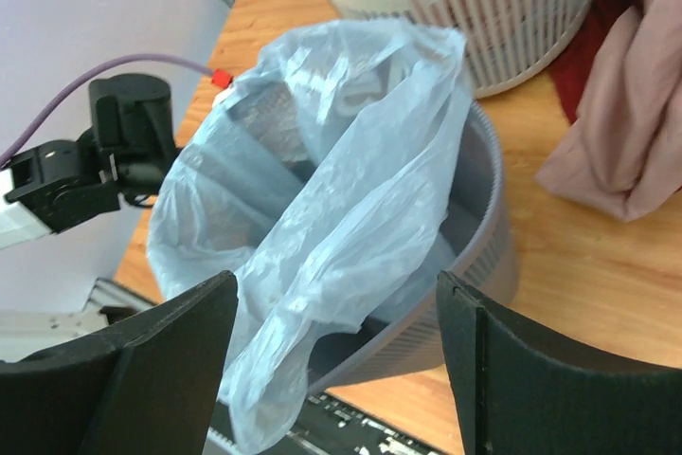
Question: Which way should a virtual pan shift the view, right or left, so that the trash bin at 490,237 drifts toward the centre?
Answer: Right

Question: Would turning the camera to the right make the trash bin at 490,237 drift toward the edge of the frame?
Answer: No

